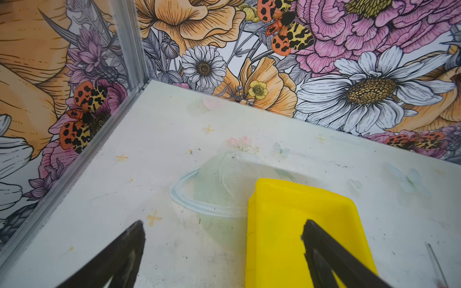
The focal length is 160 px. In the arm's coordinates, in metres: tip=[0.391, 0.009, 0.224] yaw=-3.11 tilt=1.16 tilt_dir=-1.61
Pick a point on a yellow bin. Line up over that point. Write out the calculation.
Yellow bin: pixel (284, 203)
Where the gripper would land: (199, 264)
Error right in the picture ≈ 0.153 m
Error up in the picture ≈ 0.089 m
Picture right, in the arm's axes = (cos(yaw), sin(yaw)) = (cos(-3.11), sin(-3.11)) = (-1.000, -0.032)
Picture up, in the arm's axes = (-sin(yaw), cos(yaw)) = (0.032, -1.000)
Move = error right × picture right + error up × picture up = 0.153 × (-1.000, -0.032) + 0.089 × (0.032, -1.000) = (-0.150, -0.094) m
Target = tip + move = (0.391, 0.009) + (-0.150, -0.094) = (0.241, -0.085) m
Length of the move = √((-0.150)² + (-0.094)²) = 0.177 m
Lined up to begin with (within 0.02 m)? 0.177 ≥ 0.02, so no
